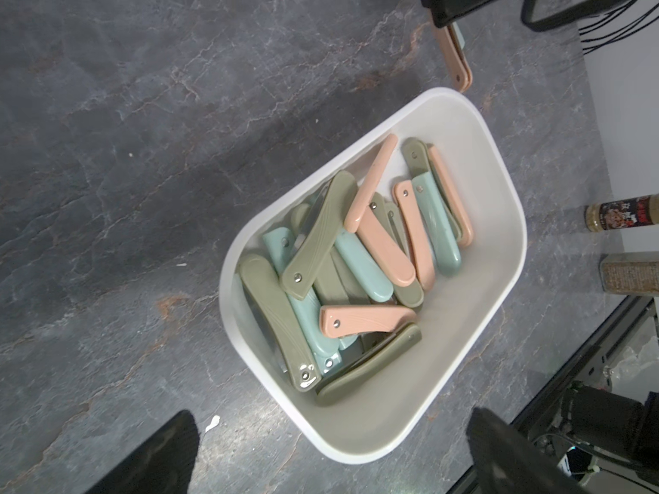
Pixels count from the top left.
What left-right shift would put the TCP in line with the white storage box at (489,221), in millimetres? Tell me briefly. Should be 151 mm to the right.
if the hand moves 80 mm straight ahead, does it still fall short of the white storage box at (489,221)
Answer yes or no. Yes.
